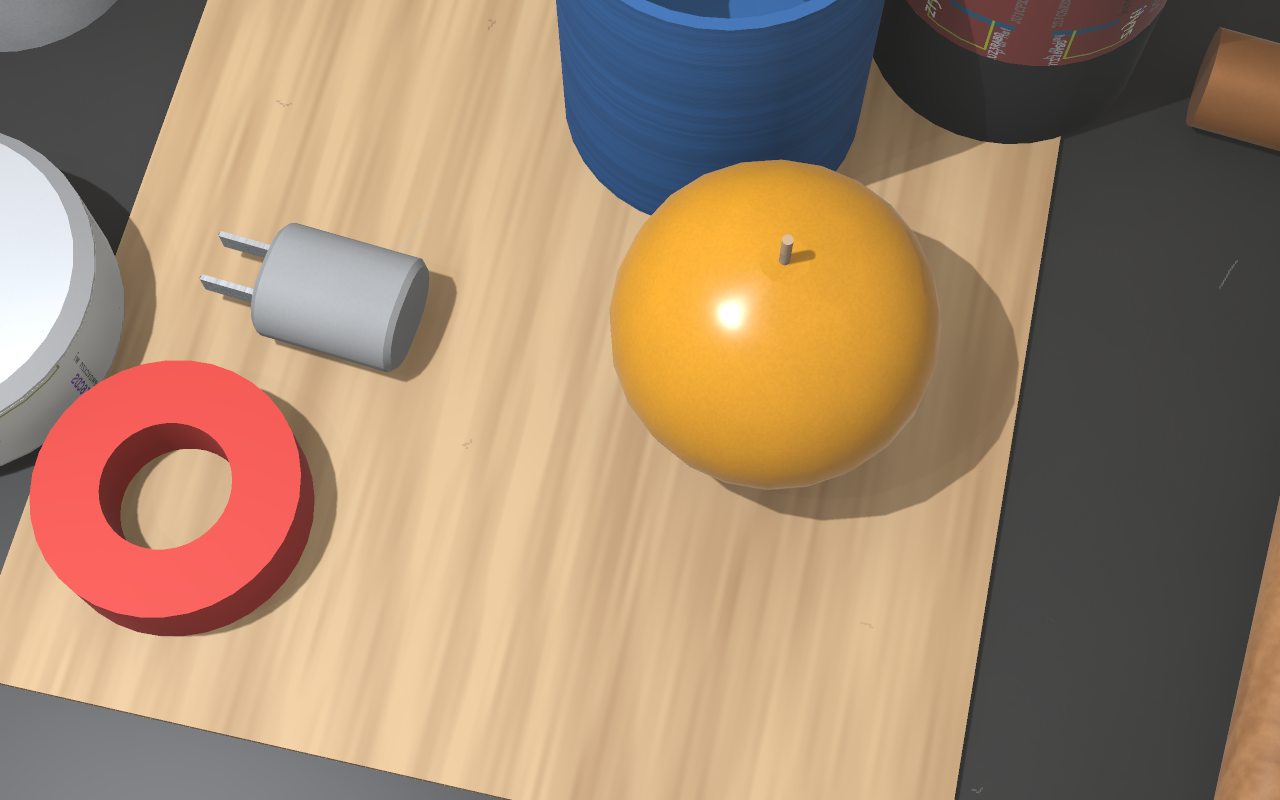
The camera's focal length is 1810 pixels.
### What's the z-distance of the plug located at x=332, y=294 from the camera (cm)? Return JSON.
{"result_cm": 44.6}

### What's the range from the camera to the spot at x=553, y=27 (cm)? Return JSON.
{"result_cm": 50.1}

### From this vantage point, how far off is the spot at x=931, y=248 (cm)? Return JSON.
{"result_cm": 47.6}

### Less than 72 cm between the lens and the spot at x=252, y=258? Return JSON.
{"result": true}

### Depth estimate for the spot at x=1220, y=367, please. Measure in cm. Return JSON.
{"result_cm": 46.7}

